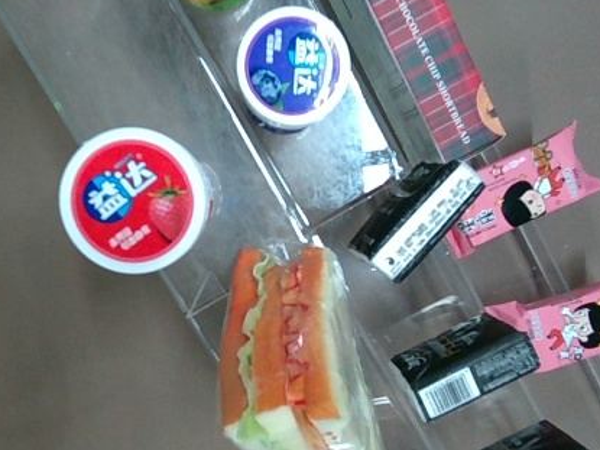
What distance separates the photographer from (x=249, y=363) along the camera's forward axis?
21.4 cm

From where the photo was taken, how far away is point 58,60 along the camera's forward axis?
28.0 cm

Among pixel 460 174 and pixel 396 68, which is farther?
pixel 396 68

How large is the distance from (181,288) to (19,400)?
23.2 centimetres

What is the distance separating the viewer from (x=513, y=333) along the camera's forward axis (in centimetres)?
32.1

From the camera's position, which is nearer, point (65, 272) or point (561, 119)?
point (65, 272)

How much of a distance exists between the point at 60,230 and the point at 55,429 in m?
0.16

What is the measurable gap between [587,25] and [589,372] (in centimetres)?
28.4

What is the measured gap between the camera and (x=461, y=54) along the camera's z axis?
0.34 m

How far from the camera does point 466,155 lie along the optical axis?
34.2 cm

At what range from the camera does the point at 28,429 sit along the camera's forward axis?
42.6 centimetres

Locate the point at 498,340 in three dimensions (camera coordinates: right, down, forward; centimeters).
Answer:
(11.3, 6.7, 32.2)

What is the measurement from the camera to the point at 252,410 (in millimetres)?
193

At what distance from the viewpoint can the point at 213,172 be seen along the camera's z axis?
291 mm

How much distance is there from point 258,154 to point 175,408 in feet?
0.81

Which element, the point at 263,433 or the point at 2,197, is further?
the point at 2,197

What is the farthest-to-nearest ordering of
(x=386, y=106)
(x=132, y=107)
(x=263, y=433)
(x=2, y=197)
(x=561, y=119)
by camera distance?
(x=561, y=119), (x=2, y=197), (x=386, y=106), (x=132, y=107), (x=263, y=433)

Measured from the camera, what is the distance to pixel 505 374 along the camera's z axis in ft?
1.05

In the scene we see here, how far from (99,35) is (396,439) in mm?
370

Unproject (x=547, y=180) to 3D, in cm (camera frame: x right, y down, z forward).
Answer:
(16.9, -3.0, 39.4)

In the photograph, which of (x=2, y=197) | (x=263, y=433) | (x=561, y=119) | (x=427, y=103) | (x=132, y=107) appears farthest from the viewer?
(x=561, y=119)

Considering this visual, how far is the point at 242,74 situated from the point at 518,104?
0.28 m

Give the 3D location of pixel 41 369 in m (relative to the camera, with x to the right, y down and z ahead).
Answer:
(-0.207, 0.115, 0.425)
